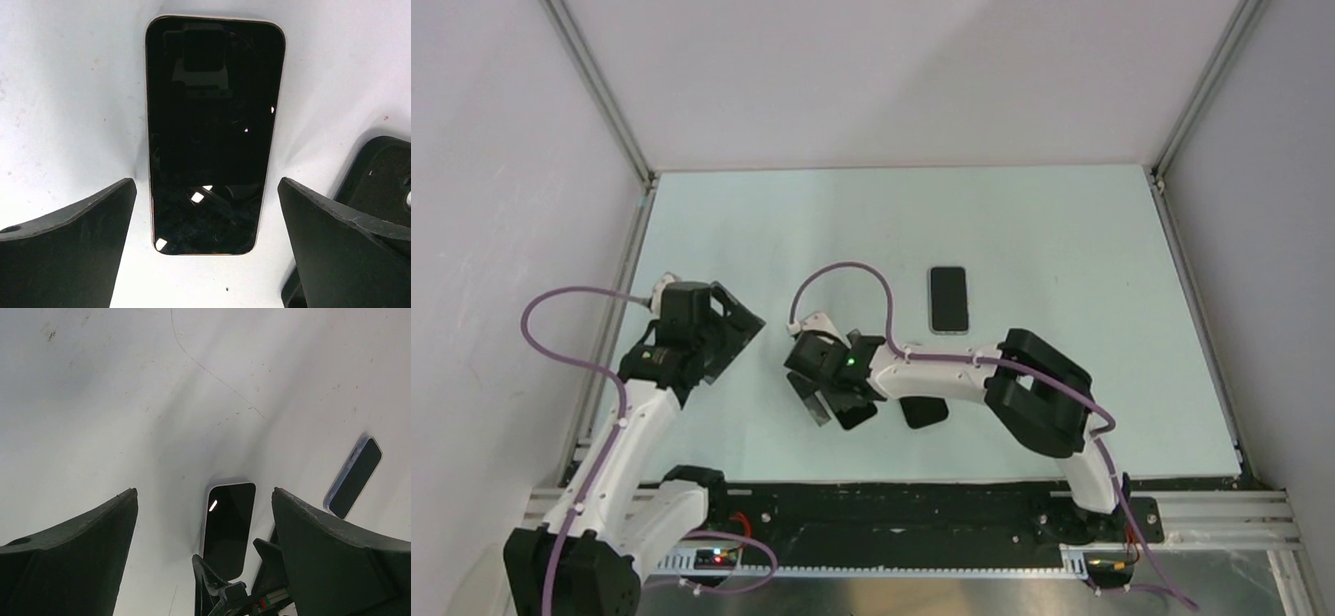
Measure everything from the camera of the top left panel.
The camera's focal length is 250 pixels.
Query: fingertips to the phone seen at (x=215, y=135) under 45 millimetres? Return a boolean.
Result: True
